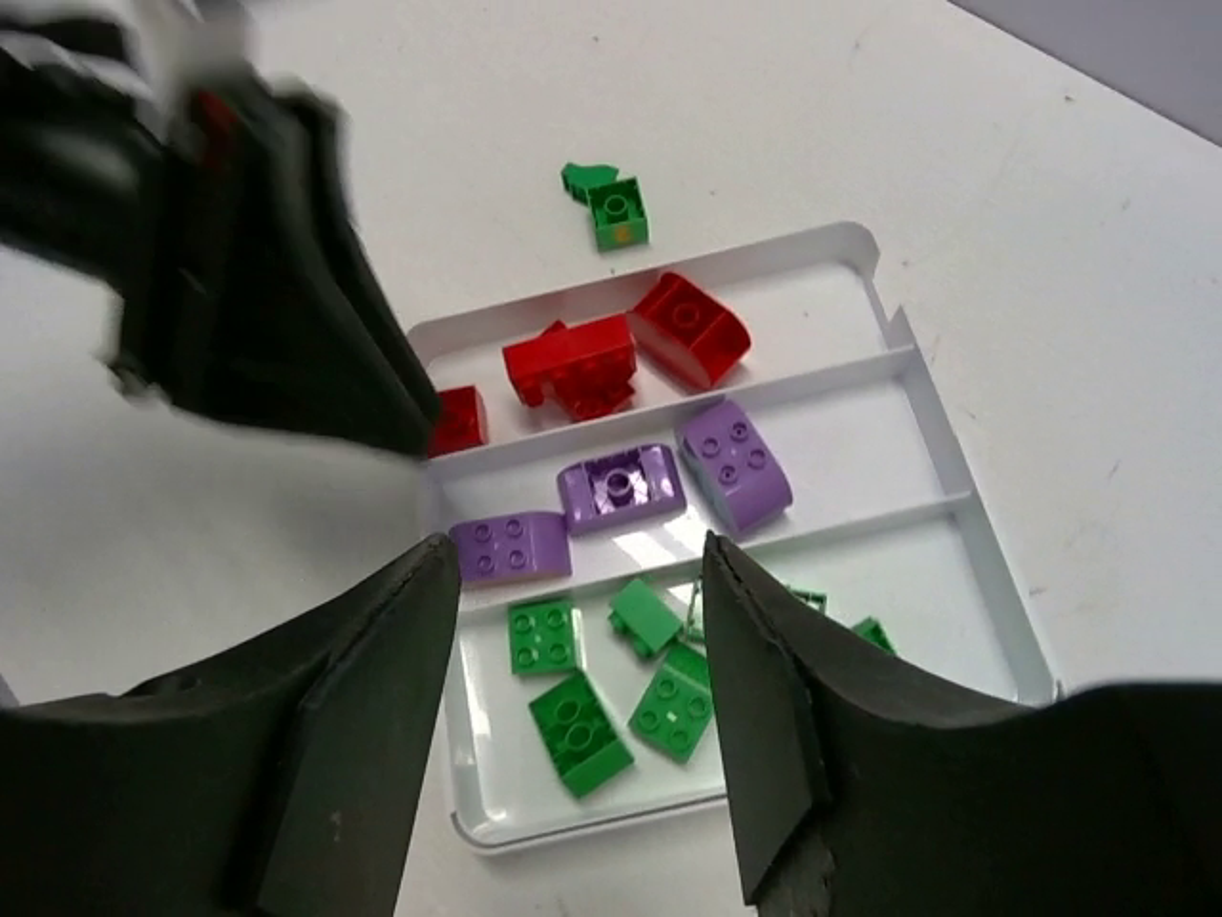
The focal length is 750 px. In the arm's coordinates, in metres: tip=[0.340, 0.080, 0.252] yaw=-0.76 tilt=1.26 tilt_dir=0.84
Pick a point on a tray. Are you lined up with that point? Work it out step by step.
Tray: at (884, 530)
Going straight down, the gripper lands at: (640, 676)
Error right in the image ~ 0.126 m
Error up in the image ~ 0.071 m
Image right, in the arm's axes = (cos(yaw), sin(yaw)) = (cos(-0.76), sin(-0.76)) = (0.725, -0.689)
Image up, in the arm's axes = (-sin(yaw), cos(yaw)) = (0.689, 0.725)
Move = error right * image right + error up * image up = 0.126 * (0.725, -0.689) + 0.071 * (0.689, 0.725) = (0.140, -0.035) m
New position = tip + move = (0.340, 0.080) + (0.140, -0.035) = (0.480, 0.045) m
Length of the move = sqrt(0.140**2 + (-0.035)**2) = 0.144 m
Lined up (within 0.02 m)? 0.144 >= 0.02, so no
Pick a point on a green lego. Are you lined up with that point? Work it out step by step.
Green lego: at (587, 753)
Going straight down, the gripper lands at: (640, 676)
Error right in the image ~ -0.024 m
Error up in the image ~ -0.036 m
Image right, in the arm's axes = (cos(yaw), sin(yaw)) = (cos(-0.76), sin(-0.76)) = (0.725, -0.689)
Image up, in the arm's axes = (-sin(yaw), cos(yaw)) = (0.689, 0.725)
Move = error right * image right + error up * image up = -0.024 * (0.725, -0.689) + (-0.036) * (0.689, 0.725) = (-0.042, -0.010) m
New position = tip + move = (0.340, 0.080) + (-0.042, -0.010) = (0.298, 0.070) m
Length of the move = sqrt((-0.042)**2 + (-0.010)**2) = 0.043 m
Lined up (within 0.02 m)? 0.043 >= 0.02, so no
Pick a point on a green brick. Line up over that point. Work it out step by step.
Green brick: at (642, 619)
Going straight down, the gripper lands at: (640, 676)
Error right in the image ~ 0.003 m
Error up in the image ~ 0.023 m
Image right, in the arm's axes = (cos(yaw), sin(yaw)) = (cos(-0.76), sin(-0.76)) = (0.725, -0.689)
Image up, in the arm's axes = (-sin(yaw), cos(yaw)) = (0.689, 0.725)
Move = error right * image right + error up * image up = 0.003 * (0.725, -0.689) + 0.023 * (0.689, 0.725) = (0.018, 0.015) m
New position = tip + move = (0.340, 0.080) + (0.018, 0.015) = (0.358, 0.095) m
Length of the move = sqrt(0.018**2 + 0.015**2) = 0.023 m
Lined up already (within 0.02 m)? 0.023 >= 0.02, so no
